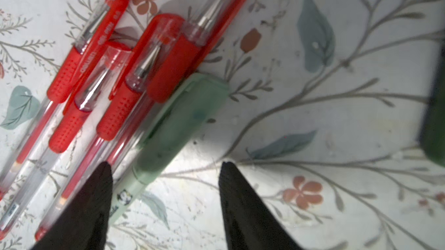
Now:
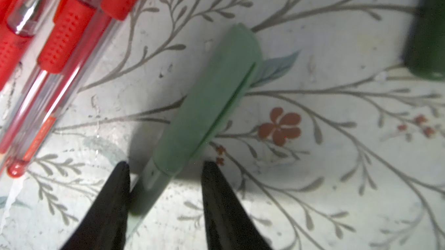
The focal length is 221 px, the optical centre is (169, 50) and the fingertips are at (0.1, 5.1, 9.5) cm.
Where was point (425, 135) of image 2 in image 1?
out of view
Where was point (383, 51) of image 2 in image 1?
[398, 134]
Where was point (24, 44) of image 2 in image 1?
[86, 116]
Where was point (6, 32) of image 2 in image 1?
[74, 109]
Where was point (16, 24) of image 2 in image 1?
[80, 102]
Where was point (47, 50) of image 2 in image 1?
[105, 124]
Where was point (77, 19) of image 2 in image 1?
[128, 101]
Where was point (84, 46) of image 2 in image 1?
[132, 120]
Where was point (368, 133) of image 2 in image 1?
[389, 205]
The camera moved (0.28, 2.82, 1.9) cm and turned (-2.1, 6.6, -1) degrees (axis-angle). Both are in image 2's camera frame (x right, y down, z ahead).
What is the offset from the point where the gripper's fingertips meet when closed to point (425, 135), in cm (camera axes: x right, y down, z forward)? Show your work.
In image 1: out of view, so can't triangulate
Depth by eye ≈ 8.2 cm
Right of the camera ≈ 9.6 cm
Down from the camera ≈ 3.0 cm
Offset = (right, down, depth) − fingertips = (9.6, 3.0, 8.2) − (0.1, 5.1, 9.5) = (9.5, -2.1, -1.3) cm
If I closed now, would that point be between the fingertips? no
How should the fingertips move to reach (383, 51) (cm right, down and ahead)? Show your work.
In image 1: (398, 134)
Lens distortion: small, but non-square pixels can throw off triangulation
Depth by eye ≈ 7.8 cm
Right of the camera = (x − centre x) × depth / focal length = (383 − 169) × 7.8 / 221 = 7.6 cm
Down from the camera = (y − centre y) × depth / focal length = (51 − 50) × 7.8 / 221 = 0.0 cm
Offset = (right, down, depth) − fingertips = (7.6, 0.0, 7.8) − (0.1, 5.1, 9.5) = (7.5, -5.1, -1.7) cm
If I closed now, would that point be between the fingertips? no
